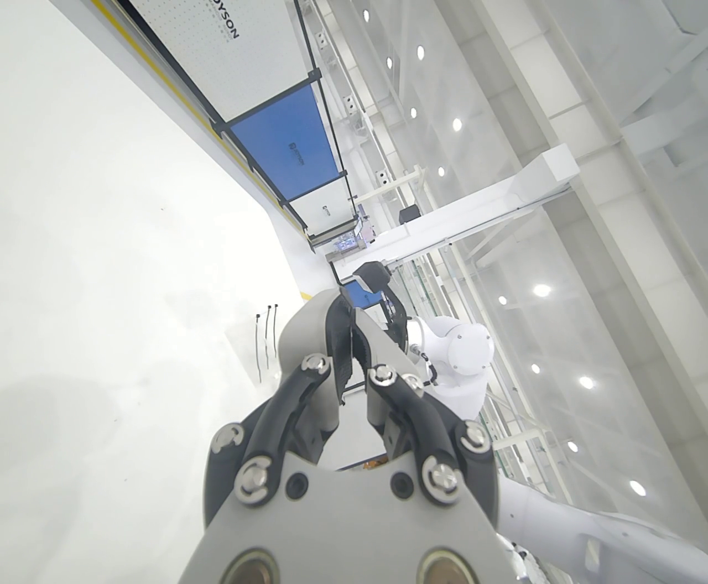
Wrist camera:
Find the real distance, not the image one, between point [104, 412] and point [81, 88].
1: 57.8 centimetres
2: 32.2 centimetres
2
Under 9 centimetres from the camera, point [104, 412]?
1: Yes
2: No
2
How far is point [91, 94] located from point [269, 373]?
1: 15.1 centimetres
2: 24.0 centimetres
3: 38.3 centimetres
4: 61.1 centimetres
3
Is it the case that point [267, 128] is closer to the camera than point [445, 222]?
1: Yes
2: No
1
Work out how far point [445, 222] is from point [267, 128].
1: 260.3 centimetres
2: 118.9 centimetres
1
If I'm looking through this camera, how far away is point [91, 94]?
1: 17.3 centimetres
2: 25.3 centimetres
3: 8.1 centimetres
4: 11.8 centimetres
2
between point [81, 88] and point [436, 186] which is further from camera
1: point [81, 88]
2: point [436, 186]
2
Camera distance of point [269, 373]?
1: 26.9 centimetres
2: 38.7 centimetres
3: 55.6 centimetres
2
